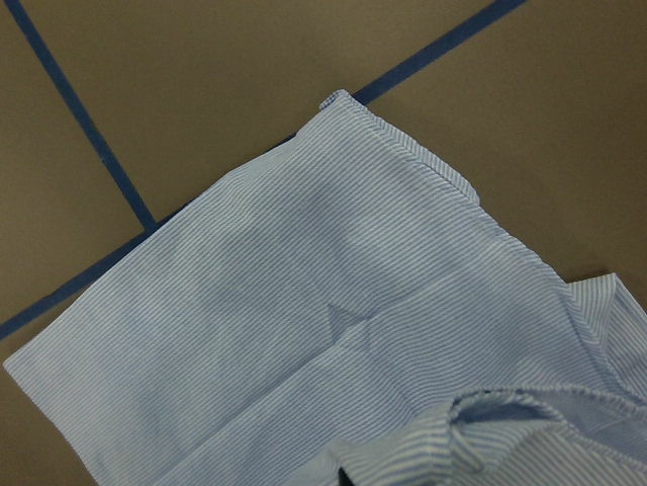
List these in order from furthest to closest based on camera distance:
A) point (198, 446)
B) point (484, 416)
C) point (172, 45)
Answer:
1. point (198, 446)
2. point (172, 45)
3. point (484, 416)

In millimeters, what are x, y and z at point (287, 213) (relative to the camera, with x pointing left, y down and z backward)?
(24, -18, -296)

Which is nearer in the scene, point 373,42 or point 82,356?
point 373,42

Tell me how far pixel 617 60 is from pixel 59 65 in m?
0.351

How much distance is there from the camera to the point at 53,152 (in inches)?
12.74

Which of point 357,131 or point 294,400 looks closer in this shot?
point 357,131

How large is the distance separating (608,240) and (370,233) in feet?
0.459

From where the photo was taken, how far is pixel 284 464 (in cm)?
32.3

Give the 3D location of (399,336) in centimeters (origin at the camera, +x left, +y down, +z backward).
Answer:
(-4.8, 6.1, -29.8)

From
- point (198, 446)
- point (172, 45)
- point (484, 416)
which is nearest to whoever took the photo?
point (484, 416)

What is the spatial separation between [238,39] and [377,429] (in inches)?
10.47

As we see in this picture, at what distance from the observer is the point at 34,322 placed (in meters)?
0.341

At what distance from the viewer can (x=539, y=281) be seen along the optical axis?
0.276 m

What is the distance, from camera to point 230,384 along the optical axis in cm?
32.2

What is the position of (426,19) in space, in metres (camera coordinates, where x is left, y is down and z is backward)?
(-0.060, -0.132, -0.278)

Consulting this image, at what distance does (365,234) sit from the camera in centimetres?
28.6

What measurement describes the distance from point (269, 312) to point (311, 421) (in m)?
0.080

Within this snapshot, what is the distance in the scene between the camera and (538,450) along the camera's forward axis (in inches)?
5.99

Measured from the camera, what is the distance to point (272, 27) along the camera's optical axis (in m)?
0.291

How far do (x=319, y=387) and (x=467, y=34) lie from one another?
0.238 meters

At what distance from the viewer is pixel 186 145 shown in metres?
0.307

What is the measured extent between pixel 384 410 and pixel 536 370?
0.097m
